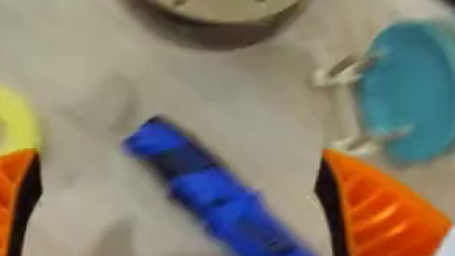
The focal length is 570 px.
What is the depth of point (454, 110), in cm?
42.1
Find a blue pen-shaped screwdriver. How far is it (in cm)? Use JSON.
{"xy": [228, 213], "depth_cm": 45.5}
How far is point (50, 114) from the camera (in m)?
0.496
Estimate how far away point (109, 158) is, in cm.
49.4
